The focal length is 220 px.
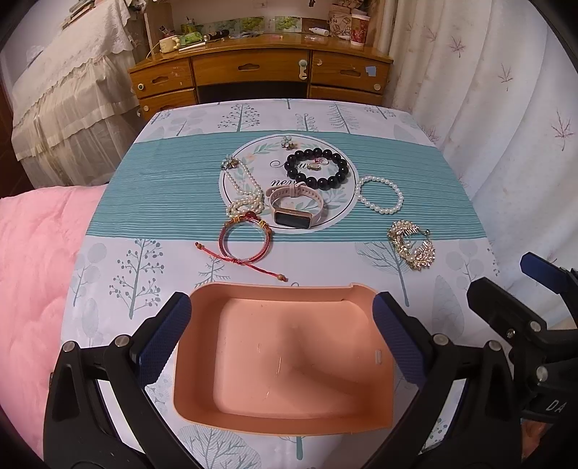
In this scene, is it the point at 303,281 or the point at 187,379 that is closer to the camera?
the point at 187,379

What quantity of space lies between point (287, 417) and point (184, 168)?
1.212 feet

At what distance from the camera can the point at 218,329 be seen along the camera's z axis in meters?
0.199

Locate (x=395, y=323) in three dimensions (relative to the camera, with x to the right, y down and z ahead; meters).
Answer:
(0.050, 0.043, 0.083)

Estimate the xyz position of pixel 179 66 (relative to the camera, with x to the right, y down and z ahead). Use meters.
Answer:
(-0.454, -0.699, 0.701)

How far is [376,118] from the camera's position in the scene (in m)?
0.436

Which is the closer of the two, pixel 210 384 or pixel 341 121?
pixel 210 384

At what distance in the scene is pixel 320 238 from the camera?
263mm

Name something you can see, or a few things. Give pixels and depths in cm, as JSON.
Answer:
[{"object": "smooth pink plastic tray", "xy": [285, 411], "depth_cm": 15.5}]

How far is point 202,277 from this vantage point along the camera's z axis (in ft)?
0.764

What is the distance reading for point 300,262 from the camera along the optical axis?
0.804 feet

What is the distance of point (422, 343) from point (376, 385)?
141 millimetres

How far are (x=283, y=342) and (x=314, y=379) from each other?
0.160 ft

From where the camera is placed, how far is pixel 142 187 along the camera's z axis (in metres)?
0.311

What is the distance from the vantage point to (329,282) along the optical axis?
0.762 feet

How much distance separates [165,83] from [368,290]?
111.0 centimetres

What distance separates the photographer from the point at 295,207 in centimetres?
28.8
